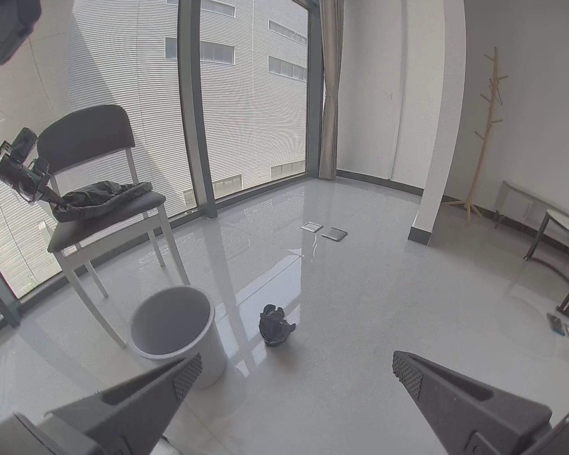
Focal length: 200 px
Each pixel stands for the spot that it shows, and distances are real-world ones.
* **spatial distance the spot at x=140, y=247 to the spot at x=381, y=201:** 1.989 m
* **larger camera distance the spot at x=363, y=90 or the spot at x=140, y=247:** The spot at x=363, y=90
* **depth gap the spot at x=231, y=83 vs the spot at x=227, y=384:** 0.992 m
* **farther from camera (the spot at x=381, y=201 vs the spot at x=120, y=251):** The spot at x=381, y=201
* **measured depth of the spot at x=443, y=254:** 1.036 m
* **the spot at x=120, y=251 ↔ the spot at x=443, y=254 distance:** 2.052 m
